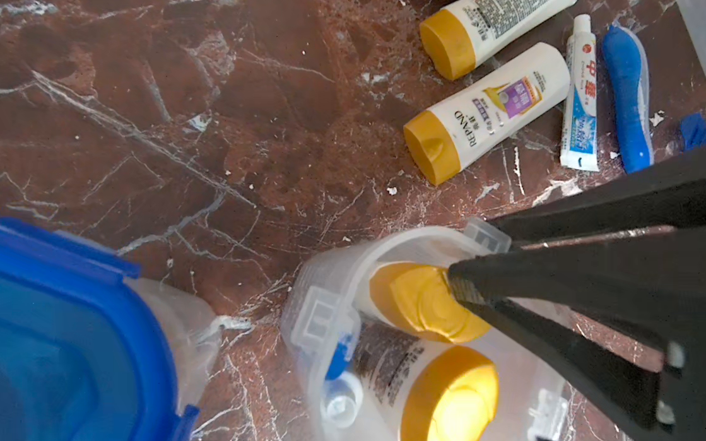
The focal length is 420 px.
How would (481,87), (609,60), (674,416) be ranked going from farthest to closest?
(609,60) → (481,87) → (674,416)

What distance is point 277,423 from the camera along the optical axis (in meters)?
0.243

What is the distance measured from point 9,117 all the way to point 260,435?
0.713ft

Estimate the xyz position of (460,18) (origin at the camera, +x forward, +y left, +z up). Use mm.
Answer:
(272, -70, 122)

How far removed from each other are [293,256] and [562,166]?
0.197 meters

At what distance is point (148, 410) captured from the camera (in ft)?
0.335

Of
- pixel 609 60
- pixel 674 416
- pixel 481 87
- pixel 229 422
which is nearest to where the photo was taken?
pixel 674 416

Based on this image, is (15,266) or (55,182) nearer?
(15,266)

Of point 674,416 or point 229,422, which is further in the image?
point 229,422

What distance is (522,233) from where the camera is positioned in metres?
0.133

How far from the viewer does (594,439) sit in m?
0.272

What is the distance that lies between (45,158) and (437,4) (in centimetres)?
26.2

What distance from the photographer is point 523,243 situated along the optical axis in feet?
0.444

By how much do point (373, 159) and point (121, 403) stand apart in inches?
7.92

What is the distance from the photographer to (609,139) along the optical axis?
30.6cm

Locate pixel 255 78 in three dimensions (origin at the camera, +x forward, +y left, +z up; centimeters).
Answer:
(27.0, 6.0, 8.3)

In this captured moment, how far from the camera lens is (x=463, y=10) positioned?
274 mm

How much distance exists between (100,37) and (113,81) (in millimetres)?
27

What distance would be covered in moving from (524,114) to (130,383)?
257 mm

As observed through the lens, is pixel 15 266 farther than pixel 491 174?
No

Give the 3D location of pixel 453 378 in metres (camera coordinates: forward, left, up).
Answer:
(0.131, -0.032, -0.047)

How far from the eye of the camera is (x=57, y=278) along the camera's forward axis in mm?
103

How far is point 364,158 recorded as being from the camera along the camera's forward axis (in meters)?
0.274
